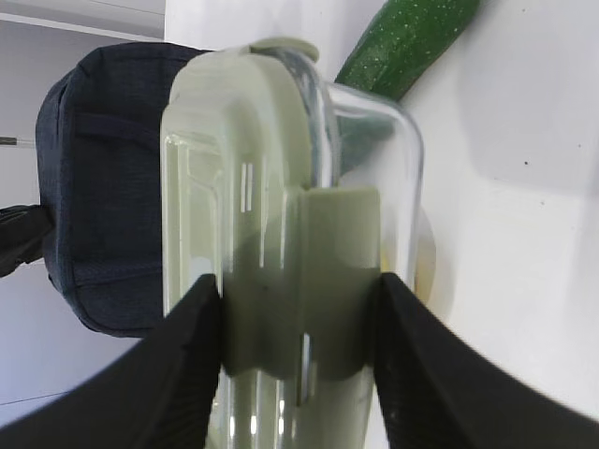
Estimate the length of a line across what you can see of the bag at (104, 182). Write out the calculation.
True span ≈ 21.3 cm
Opposite edges: (84, 323), (125, 44)
Apparent span = √((125 − 84)² + (323 − 44)²) = 282 px
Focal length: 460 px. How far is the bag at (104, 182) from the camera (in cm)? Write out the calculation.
Distance from the camera = focal length × true span ÷ apparent span = 460 × 21.3 ÷ 282 = 34.7 cm
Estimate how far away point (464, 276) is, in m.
0.255
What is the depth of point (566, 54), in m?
0.207
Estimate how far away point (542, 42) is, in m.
0.217
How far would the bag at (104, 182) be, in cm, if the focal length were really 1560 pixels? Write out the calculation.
Distance from the camera = focal length × true span ÷ apparent span = 1560 × 21.3 ÷ 282 = 117.8 cm
